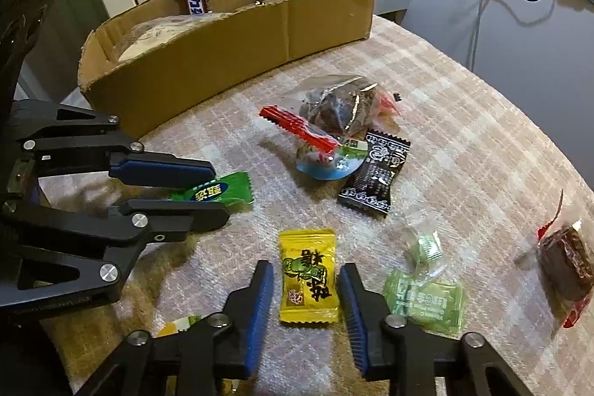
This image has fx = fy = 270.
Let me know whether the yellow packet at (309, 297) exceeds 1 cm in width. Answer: yes
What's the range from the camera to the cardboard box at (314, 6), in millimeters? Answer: 164 mm
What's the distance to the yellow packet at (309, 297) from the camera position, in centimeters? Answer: 11.5 cm
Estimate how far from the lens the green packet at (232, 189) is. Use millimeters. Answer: 140 mm
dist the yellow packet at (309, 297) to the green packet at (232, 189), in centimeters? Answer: 6.9 cm
